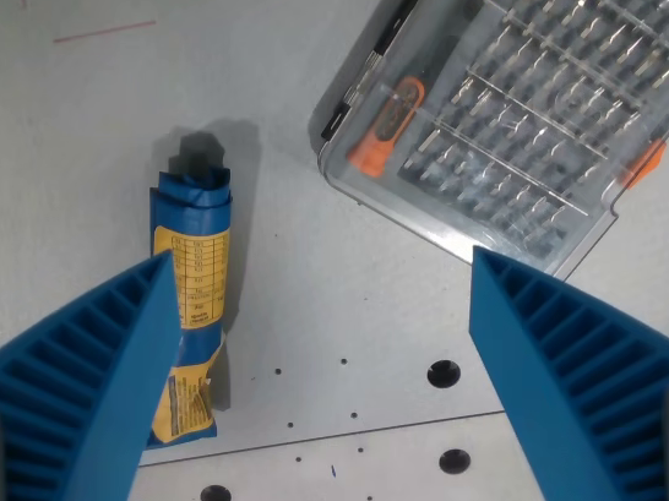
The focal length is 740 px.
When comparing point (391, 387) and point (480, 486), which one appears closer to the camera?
point (391, 387)

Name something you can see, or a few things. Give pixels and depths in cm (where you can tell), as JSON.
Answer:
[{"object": "grey tabletop", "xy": [326, 325], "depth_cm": 38.9}, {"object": "clear plastic screwdriver bit case", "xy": [522, 104]}, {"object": "blue bag", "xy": [191, 287], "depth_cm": 33.9}]

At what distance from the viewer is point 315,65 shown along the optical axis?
331 millimetres

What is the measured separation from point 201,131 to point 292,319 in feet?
0.36

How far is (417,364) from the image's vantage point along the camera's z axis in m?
0.40

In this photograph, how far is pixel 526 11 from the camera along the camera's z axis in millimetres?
309

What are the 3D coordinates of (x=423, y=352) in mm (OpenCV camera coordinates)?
(48, 55, 398)

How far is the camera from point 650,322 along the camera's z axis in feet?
1.29

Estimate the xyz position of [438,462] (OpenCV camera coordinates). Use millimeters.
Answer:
(60, 123, 431)

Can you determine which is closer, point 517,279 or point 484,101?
point 517,279

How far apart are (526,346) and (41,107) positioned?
0.28 meters

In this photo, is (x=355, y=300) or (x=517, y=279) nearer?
(x=517, y=279)

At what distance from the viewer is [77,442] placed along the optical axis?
0.332ft

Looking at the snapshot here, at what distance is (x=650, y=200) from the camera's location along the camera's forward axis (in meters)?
0.36

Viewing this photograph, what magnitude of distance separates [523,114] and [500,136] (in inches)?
0.53

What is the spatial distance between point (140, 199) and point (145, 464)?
16.3cm

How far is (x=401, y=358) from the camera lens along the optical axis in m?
0.40

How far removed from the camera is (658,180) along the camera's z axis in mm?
359
